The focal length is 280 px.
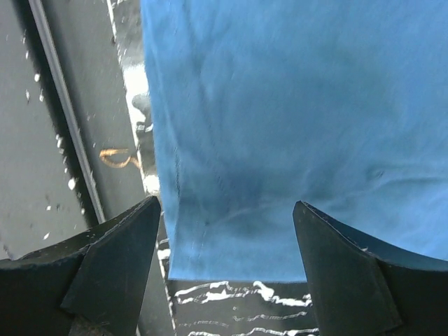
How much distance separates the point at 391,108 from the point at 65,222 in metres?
0.211

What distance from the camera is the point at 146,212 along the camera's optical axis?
5.01 inches

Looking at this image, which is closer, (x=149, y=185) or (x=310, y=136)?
(x=310, y=136)

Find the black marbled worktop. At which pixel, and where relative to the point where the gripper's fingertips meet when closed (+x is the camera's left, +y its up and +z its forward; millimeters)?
(238, 311), offset (-11, -96, 75)

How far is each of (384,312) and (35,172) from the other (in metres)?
0.188

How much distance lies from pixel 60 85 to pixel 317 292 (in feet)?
0.547

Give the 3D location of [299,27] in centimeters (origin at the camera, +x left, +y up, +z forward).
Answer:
(-3.5, 6.9, 13.0)

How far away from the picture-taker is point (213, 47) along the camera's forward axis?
134 millimetres

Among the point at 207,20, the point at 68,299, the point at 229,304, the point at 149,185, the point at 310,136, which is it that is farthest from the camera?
the point at 229,304

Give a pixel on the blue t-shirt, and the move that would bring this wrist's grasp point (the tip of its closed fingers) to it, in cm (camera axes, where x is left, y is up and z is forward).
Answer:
(294,105), offset (-3.7, 5.4, -0.5)

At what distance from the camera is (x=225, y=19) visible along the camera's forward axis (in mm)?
129

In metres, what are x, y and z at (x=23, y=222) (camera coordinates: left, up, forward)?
(0.136, -0.034, 0.181)

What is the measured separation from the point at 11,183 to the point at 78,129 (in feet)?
0.185

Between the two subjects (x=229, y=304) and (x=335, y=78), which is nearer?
(x=335, y=78)

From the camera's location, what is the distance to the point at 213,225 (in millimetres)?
173

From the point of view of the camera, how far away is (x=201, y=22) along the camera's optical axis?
129mm

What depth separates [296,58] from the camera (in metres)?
0.135

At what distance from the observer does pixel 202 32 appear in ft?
0.429

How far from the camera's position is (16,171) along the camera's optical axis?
16.5cm
